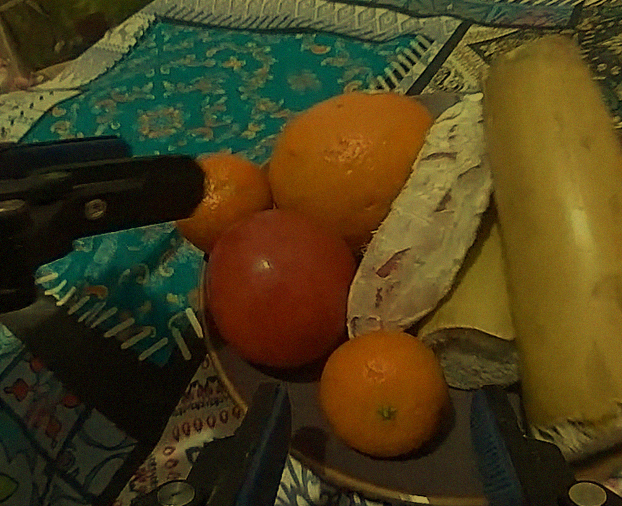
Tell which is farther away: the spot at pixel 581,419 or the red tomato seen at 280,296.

The red tomato seen at 280,296.

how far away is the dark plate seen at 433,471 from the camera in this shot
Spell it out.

Twelve centimetres.

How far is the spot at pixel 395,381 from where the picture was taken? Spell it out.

Twelve centimetres.

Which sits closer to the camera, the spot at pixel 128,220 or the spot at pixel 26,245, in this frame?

The spot at pixel 26,245.

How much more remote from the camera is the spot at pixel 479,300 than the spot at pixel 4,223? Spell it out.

Five centimetres.

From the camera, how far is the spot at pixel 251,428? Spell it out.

Ten centimetres.

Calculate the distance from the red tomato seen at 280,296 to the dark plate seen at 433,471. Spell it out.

Seven centimetres.

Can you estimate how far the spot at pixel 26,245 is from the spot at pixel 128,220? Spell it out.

Four centimetres.

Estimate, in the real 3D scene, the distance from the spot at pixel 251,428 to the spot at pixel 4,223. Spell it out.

Six centimetres.

